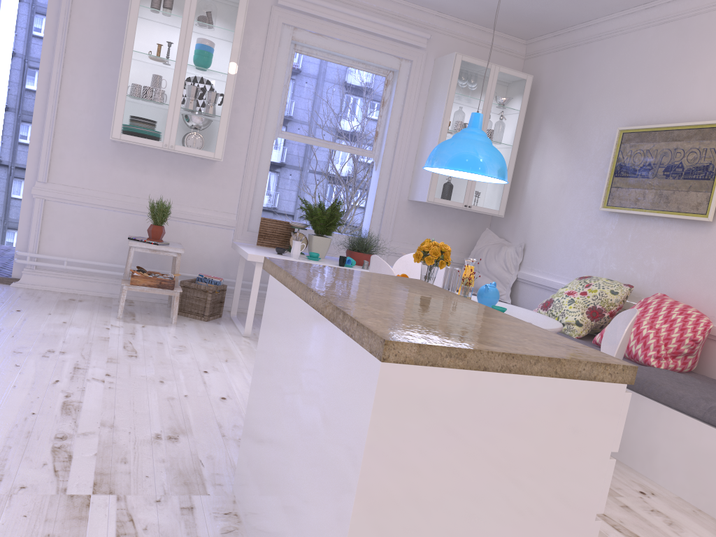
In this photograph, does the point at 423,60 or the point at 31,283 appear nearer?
the point at 31,283

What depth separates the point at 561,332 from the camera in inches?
169

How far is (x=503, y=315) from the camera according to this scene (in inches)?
74.6

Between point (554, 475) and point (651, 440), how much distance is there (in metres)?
2.11

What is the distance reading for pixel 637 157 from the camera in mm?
4440

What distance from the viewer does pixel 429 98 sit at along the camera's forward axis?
18.7 ft

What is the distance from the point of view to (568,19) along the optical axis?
5.16 meters

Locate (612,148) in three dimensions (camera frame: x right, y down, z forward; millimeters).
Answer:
(1956, -923, 4771)

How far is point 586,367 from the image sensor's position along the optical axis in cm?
140

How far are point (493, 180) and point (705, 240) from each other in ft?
4.49

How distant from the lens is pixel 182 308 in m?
4.84

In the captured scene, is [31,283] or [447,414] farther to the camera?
[31,283]

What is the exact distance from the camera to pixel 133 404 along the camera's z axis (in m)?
2.87

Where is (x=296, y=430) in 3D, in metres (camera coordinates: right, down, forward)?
(-0.16, 0.43, 1.65)

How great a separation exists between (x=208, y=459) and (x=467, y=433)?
4.81 ft

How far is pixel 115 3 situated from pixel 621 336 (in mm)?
4297

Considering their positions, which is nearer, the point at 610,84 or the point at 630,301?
the point at 630,301

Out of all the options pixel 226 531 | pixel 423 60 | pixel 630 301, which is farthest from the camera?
pixel 423 60

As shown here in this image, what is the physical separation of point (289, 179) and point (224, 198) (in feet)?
11.9

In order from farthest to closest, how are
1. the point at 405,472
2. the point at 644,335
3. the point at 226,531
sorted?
the point at 644,335 > the point at 226,531 > the point at 405,472

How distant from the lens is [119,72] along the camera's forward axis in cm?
483

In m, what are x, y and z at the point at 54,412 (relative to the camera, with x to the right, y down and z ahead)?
(-1.28, 0.61, 2.62)

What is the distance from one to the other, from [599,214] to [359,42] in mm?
2515
